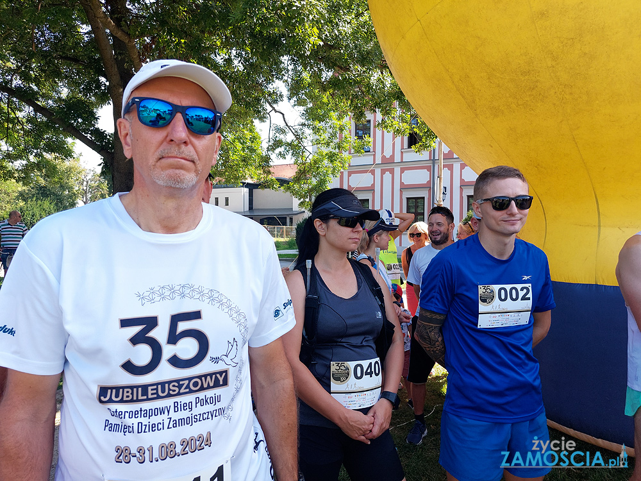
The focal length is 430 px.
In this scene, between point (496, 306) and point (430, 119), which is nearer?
point (496, 306)

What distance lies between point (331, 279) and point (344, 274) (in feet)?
0.39

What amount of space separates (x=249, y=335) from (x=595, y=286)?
2782 millimetres

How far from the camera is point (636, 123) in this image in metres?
2.85

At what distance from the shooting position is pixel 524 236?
3816 mm

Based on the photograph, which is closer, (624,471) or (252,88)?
(624,471)

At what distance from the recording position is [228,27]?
5832 millimetres

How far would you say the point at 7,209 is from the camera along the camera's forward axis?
159 ft

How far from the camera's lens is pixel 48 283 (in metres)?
1.29

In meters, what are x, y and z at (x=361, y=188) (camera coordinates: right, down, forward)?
(2.82, -3.62, 30.11)

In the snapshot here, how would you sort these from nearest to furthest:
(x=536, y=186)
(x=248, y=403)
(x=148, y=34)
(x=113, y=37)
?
1. (x=248, y=403)
2. (x=536, y=186)
3. (x=148, y=34)
4. (x=113, y=37)

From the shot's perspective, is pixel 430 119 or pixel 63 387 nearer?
pixel 63 387

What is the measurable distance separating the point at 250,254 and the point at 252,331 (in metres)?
0.29

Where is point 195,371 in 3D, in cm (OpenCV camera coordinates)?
(-40, 42, 140)

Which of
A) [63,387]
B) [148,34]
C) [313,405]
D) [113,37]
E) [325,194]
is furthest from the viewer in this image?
[113,37]

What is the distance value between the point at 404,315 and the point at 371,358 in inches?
49.2

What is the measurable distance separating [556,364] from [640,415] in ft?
4.62

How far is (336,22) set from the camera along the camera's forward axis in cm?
743

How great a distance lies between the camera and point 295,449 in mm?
1755

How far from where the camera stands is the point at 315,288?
2.39 metres

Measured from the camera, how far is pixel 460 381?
7.68 feet

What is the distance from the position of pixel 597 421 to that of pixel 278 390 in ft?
8.95

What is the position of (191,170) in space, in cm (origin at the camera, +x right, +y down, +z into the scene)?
(-45, -24, 151)
